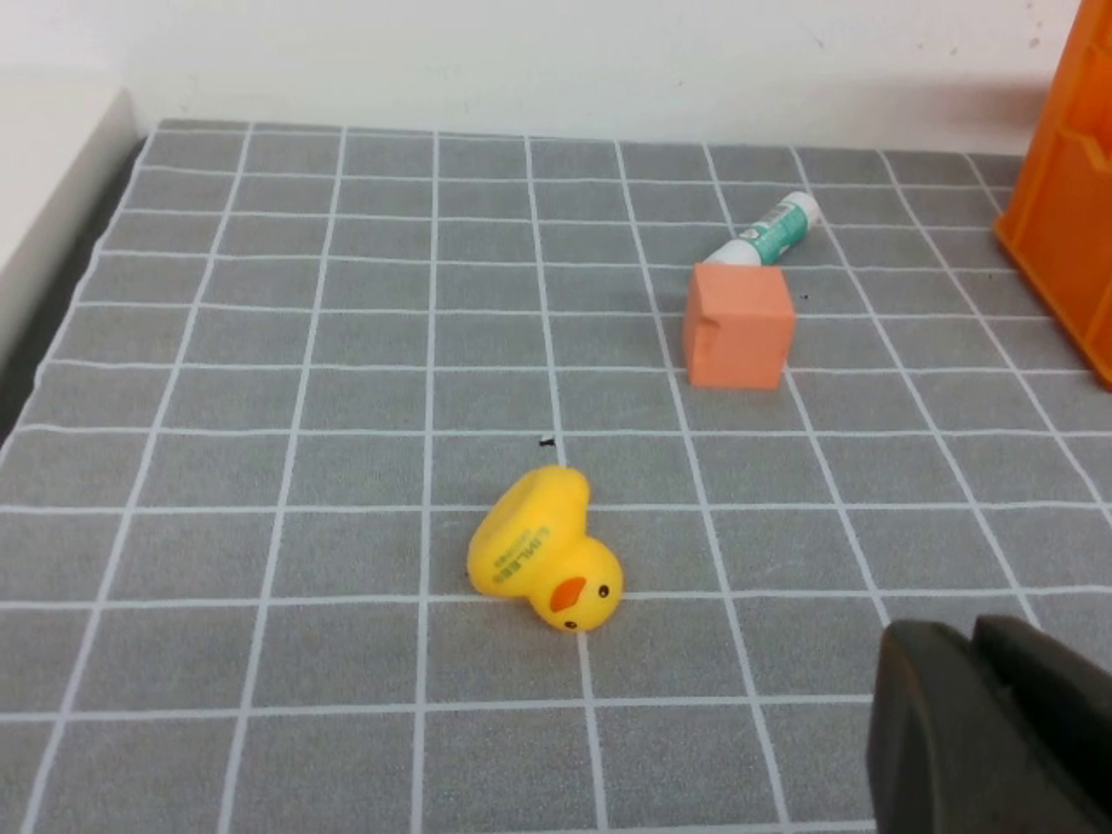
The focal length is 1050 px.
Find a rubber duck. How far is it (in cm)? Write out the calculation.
Pixel: (542, 549)
Edge pixels: (488, 512), (623, 576)
Apparent span = sqrt((623 - 488)^2 + (576 - 512)^2) = 149 px
Physical span: about 4.5 cm
Depth = focal length * physical span / apparent span = 1050 * 4.5 / 149 = 31.7 cm
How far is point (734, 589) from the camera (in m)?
0.33
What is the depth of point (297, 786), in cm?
26.7
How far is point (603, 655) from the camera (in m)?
0.30
